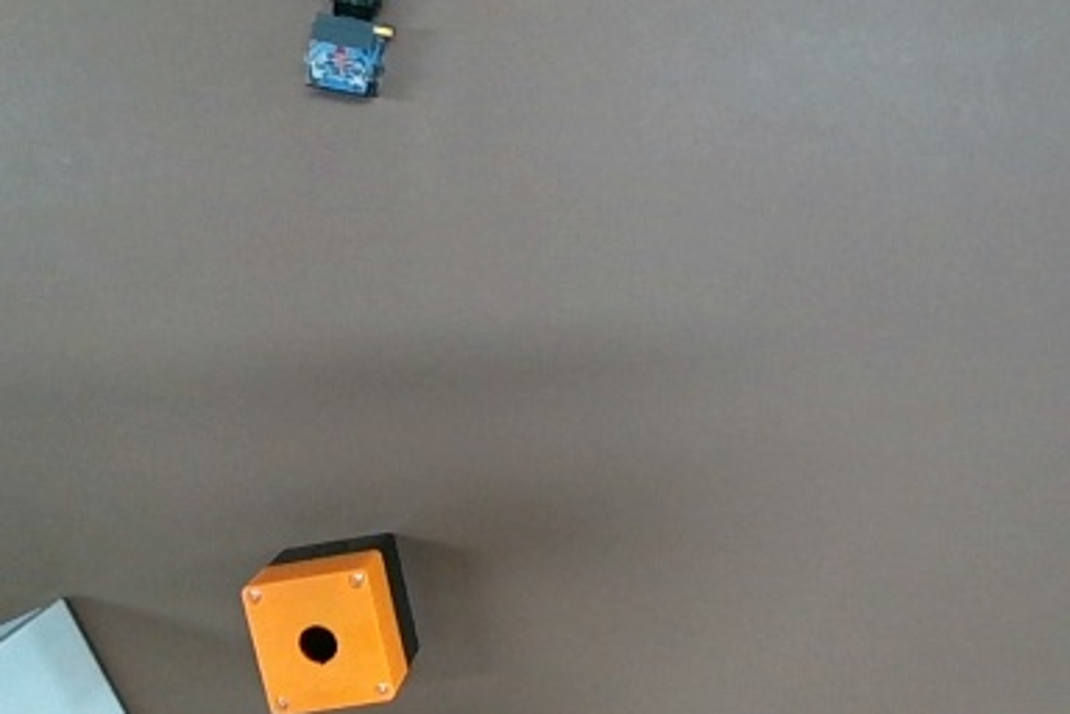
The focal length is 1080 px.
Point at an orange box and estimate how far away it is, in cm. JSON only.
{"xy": [330, 617], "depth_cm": 59.2}
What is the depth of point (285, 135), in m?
0.61
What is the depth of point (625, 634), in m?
0.65
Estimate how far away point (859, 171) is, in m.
0.60
